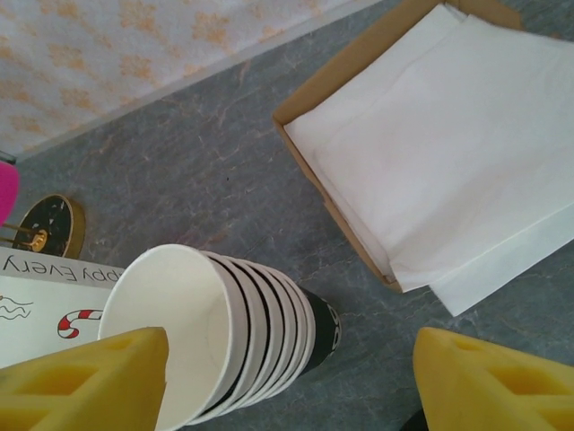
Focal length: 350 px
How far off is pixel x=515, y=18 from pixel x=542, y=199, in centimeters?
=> 16cm.
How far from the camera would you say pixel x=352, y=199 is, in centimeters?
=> 33cm.
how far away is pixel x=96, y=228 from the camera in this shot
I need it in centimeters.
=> 53cm.
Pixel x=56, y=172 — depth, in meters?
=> 0.62m.
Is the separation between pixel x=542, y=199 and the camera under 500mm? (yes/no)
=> Yes.
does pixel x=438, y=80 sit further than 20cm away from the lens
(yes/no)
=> Yes.
